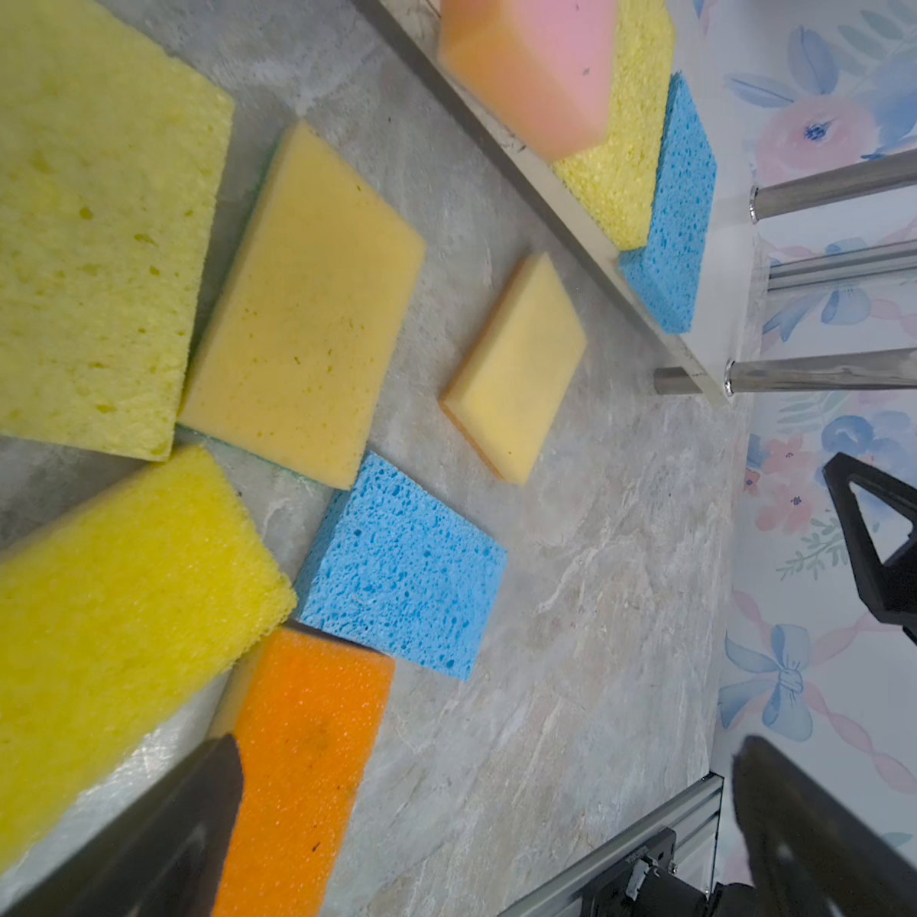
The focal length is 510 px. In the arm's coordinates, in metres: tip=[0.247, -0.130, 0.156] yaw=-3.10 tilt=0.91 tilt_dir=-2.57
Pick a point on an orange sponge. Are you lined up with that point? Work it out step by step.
Orange sponge: at (300, 711)
Where the gripper would land if lowered straight down: (204, 614)
Offset right in the picture ≈ 0.034 m
Offset up in the picture ≈ -0.045 m
Picture right, in the arm's axes = (cos(yaw), sin(yaw)) = (cos(-3.10), sin(-3.10)) = (-0.999, -0.042)
Picture up, in the arm's axes = (-sin(yaw), cos(yaw)) = (0.042, -0.999)
Move = offset right * picture right + offset up * picture up = 0.034 * (-0.999, -0.042) + (-0.045) * (0.042, -0.999) = (-0.036, 0.044) m
Goal = tip + move = (0.247, -0.130) + (-0.036, 0.044) = (0.211, -0.086) m
Length of the move = sqrt((-0.036)^2 + 0.044^2) = 0.057 m
Lined up (within 0.02 m)? 0.057 >= 0.02, so no
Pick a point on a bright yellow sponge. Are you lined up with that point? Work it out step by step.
Bright yellow sponge: at (4, 310)
Where the gripper would land if lowered straight down: (204, 614)
Offset right in the picture ≈ -0.047 m
Offset up in the picture ≈ 0.089 m
Picture right, in the arm's axes = (cos(yaw), sin(yaw)) = (cos(-3.10), sin(-3.10)) = (-0.999, -0.042)
Picture up, in the arm's axes = (-sin(yaw), cos(yaw)) = (0.042, -0.999)
Move = offset right * picture right + offset up * picture up = -0.047 * (-0.999, -0.042) + 0.089 * (0.042, -0.999) = (0.051, -0.087) m
Goal = tip + move = (0.247, -0.130) + (0.051, -0.087) = (0.298, -0.217) m
Length of the move = sqrt(0.051^2 + (-0.087)^2) = 0.101 m
Lined up (within 0.02 m)? 0.101 >= 0.02, so no
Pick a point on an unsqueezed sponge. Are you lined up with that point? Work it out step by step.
Unsqueezed sponge: at (662, 269)
Where the gripper would land if lowered straight down: (204, 614)
Offset right in the picture ≈ 0.229 m
Offset up in the picture ≈ 0.150 m
Picture right, in the arm's axes = (cos(yaw), sin(yaw)) = (cos(-3.10), sin(-3.10)) = (-0.999, -0.042)
Picture up, in the arm's axes = (-sin(yaw), cos(yaw)) = (0.042, -0.999)
Move = offset right * picture right + offset up * picture up = 0.229 * (-0.999, -0.042) + 0.150 * (0.042, -0.999) = (-0.222, -0.159) m
Goal = tip + move = (0.247, -0.130) + (-0.222, -0.159) = (0.025, -0.289) m
Length of the move = sqrt((-0.222)^2 + (-0.159)^2) = 0.273 m
Lined up (within 0.02 m)? 0.273 >= 0.02, so no
